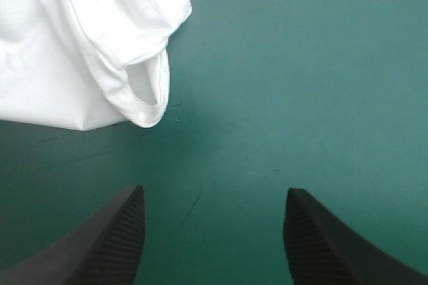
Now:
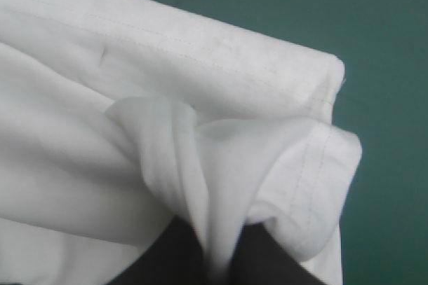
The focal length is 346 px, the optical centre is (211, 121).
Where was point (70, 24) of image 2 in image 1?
out of view
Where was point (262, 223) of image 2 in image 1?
on the gripper
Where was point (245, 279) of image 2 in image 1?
on the gripper
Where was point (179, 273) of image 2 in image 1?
on the gripper
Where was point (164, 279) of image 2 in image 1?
on the gripper
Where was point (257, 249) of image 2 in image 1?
on the gripper
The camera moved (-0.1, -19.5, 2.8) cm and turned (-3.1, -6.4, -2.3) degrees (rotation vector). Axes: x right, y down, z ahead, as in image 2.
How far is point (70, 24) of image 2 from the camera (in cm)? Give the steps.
Same point in image 1: out of view, so can't triangulate
Depth ~ 15.5 cm
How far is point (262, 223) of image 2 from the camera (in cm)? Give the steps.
Same point in image 1: it moves with the camera, so can't triangulate
Depth ~ 9.7 cm
